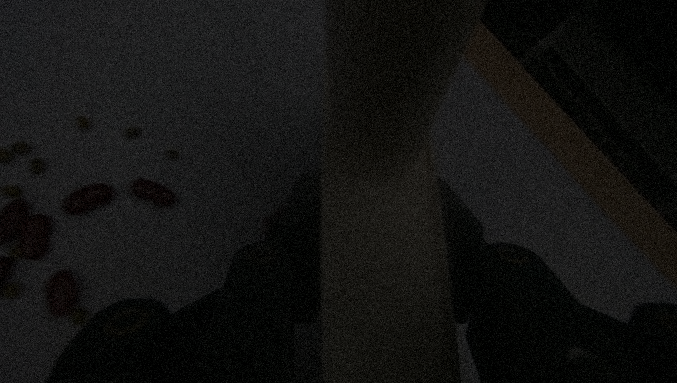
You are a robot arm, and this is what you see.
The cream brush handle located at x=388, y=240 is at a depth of 8 cm.
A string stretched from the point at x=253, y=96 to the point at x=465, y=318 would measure 14 cm.
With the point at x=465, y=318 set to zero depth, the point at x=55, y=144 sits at 5 cm.
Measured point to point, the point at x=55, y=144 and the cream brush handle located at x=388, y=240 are 13 cm apart.
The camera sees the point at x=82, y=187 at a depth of 13 cm.
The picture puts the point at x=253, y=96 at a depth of 17 cm.
